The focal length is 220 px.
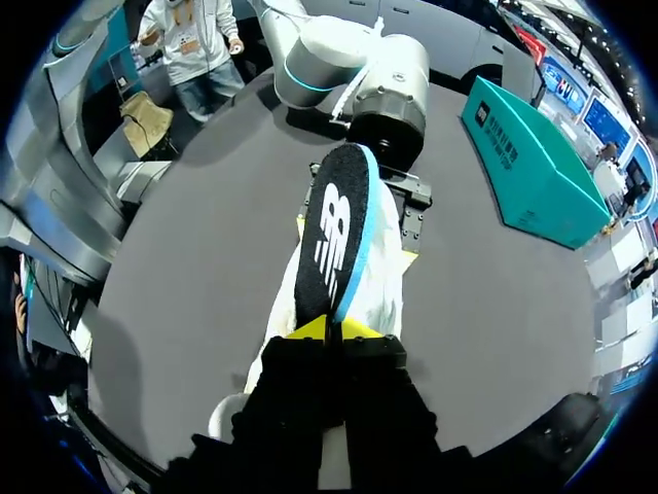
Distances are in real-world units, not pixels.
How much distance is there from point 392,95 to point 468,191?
214 mm

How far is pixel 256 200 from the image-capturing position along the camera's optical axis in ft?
0.919

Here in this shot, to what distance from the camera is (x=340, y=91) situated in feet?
1.529

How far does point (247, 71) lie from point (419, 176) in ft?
8.378

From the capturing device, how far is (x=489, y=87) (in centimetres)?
29.7

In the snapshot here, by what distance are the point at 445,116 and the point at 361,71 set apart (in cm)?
35.4

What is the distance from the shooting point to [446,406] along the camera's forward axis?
161 millimetres

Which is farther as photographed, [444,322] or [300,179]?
[300,179]

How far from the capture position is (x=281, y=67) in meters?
0.265

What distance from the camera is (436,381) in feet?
0.582

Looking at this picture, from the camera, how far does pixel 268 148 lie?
335 mm

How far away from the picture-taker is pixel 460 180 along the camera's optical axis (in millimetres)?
326

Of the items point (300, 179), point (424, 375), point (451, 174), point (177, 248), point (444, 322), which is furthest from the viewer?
point (451, 174)

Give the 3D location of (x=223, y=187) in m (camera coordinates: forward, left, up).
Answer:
(0.289, 0.163, 0.074)

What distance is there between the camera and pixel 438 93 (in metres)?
0.547

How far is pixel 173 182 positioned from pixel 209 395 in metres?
0.329

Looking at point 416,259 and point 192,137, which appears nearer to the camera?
point 416,259

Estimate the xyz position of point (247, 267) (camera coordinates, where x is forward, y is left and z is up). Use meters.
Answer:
(0.233, 0.098, -0.034)

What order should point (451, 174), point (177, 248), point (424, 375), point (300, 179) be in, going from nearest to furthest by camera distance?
1. point (424, 375)
2. point (177, 248)
3. point (300, 179)
4. point (451, 174)

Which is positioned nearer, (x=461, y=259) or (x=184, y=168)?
(x=461, y=259)

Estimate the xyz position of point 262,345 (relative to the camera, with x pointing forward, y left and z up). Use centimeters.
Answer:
(19.3, 7.2, -10.9)

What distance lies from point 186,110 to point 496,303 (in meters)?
1.541

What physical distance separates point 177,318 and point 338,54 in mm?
381
